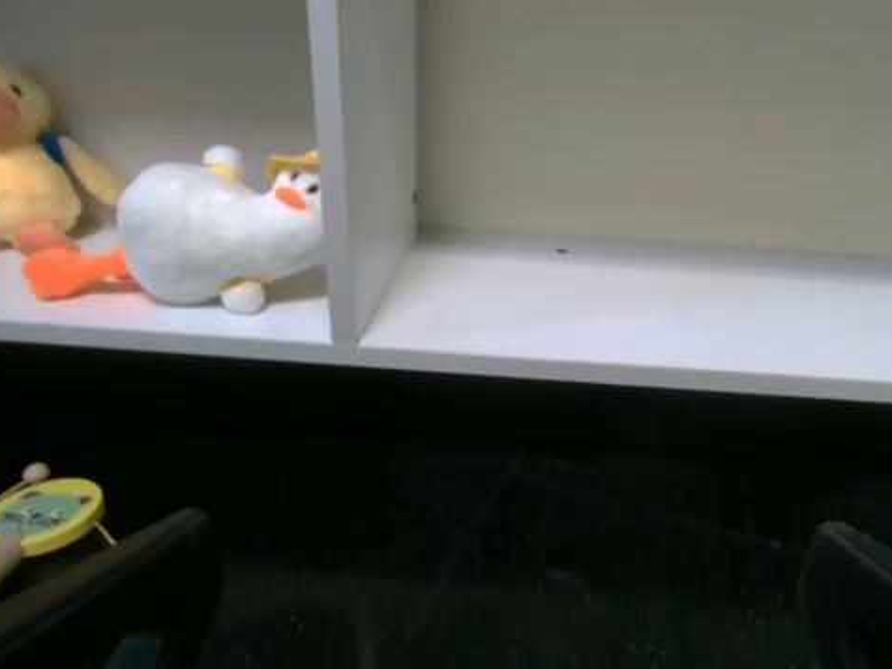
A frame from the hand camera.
Is the fingertip distance to the duck seen at 14,162 shorter than 30 cm? Return a boolean. false
